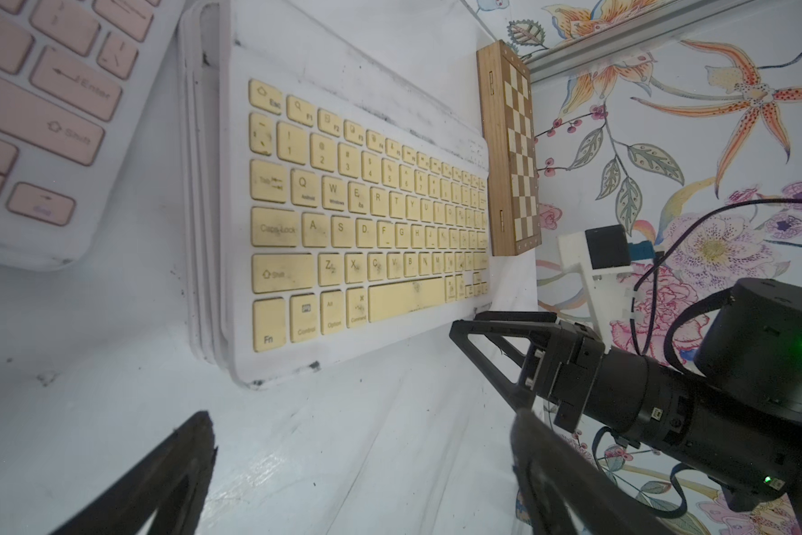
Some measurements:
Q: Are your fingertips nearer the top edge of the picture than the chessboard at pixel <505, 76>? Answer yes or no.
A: no
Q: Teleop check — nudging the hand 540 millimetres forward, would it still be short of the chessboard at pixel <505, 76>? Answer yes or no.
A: no
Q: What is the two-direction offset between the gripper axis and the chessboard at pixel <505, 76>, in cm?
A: right 17.0 centimetres and up 10.5 centimetres
